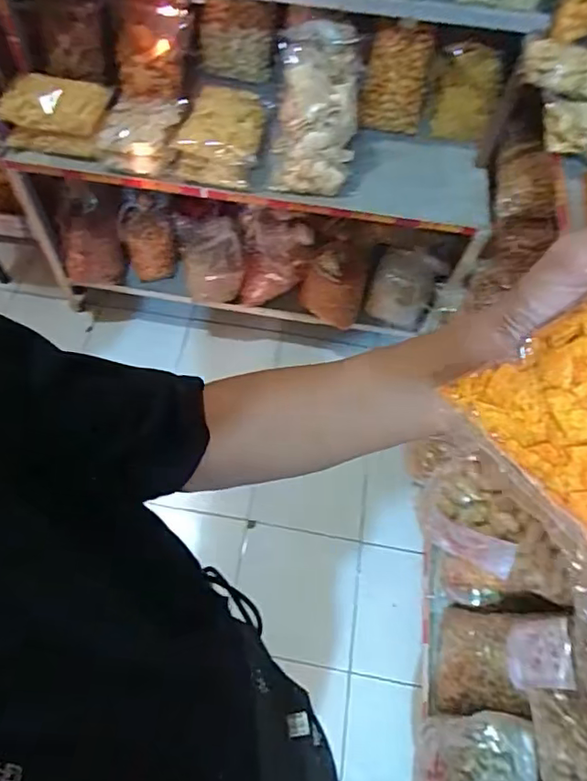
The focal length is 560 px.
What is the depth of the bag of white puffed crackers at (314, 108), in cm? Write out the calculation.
Opposite edges: (325, 19), (308, 194)
Actual size ≈ 37.0 cm
Apparent size = √((325 − 308)² + (194 − 19)²) = 176 px
Depth = focal length × actual size / apparent size = 560 × 37.0 / 176 = 117.7 cm
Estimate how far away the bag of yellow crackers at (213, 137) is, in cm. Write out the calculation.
Opposite edges: (230, 86), (207, 185)
Actual size ≈ 21.8 cm
Apparent size = √((230 − 207)² + (185 − 86)²) = 102 px
Depth = focal length × actual size / apparent size = 560 × 21.8 / 102 = 119.7 cm
